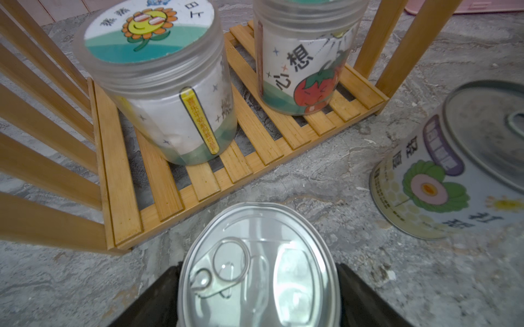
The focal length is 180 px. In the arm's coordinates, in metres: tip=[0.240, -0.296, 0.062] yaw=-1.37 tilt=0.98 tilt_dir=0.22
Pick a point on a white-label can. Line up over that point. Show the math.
White-label can: at (255, 269)
Where the gripper would land: (257, 270)
Gap right in the image: about -0.001 m
Gap up in the image: about 0.000 m
Image right, in the arm's axes = (cos(yaw), sin(yaw)) = (cos(-1.37), sin(-1.37)) = (0.199, -0.980)
Image up, in the arm's axes = (-sin(yaw), cos(yaw)) = (0.980, 0.199)
Move = gap right * image right + gap up * image up = -0.001 * (0.199, -0.980) + 0.000 * (0.980, 0.199) = (0.000, 0.001) m
New position = tip + move = (0.240, -0.296) + (0.000, 0.001) = (0.240, -0.295) m
Distance to move = sqrt(0.000^2 + 0.001^2) = 0.001 m
Lined up before moving (within 0.02 m)? 0.001 < 0.02, so yes
